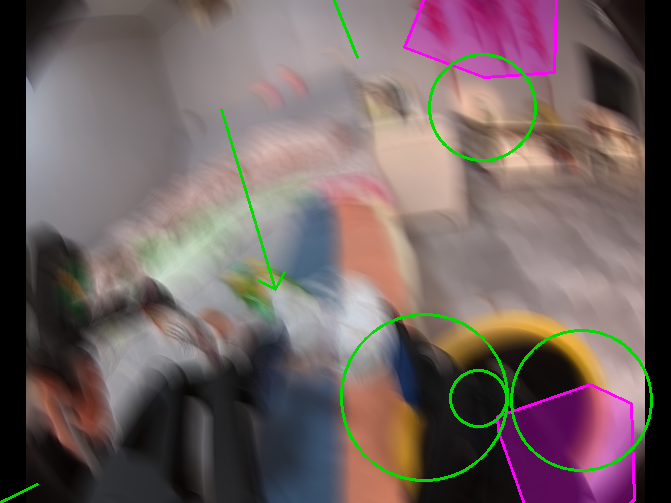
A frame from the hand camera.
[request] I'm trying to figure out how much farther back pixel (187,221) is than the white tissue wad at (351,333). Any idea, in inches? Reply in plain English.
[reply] Taking the white tissue wad at (351,333) as the reference, pixel (187,221) is farther away by 46.8in.
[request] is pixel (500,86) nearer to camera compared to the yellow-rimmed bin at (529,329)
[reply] No
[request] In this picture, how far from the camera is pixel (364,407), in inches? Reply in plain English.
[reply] The distance between the lens and pixel (364,407) is 9.5in.
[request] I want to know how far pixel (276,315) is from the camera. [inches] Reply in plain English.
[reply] Pixel (276,315) appears at a camera distance of 4.1in.
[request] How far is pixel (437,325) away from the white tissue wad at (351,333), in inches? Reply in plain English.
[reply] The distance of pixel (437,325) from the white tissue wad at (351,333) is about 34.4in.
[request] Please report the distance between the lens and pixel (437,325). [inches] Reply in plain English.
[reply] Pixel (437,325) appears at a camera distance of 32.9in.
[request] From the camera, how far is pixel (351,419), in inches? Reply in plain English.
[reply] Pixel (351,419) has a depth from the camera of 9.1in.
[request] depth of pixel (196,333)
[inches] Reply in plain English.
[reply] The distance from the camera to pixel (196,333) is 6.1in.
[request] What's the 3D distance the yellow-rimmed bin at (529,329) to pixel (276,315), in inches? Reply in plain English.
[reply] The estimated distance from pixel (276,315) to the yellow-rimmed bin at (529,329) is 12.1in.
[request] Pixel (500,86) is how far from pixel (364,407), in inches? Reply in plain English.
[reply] The vector from pixel (364,407) to pixel (500,86) has a length of 108.7in.
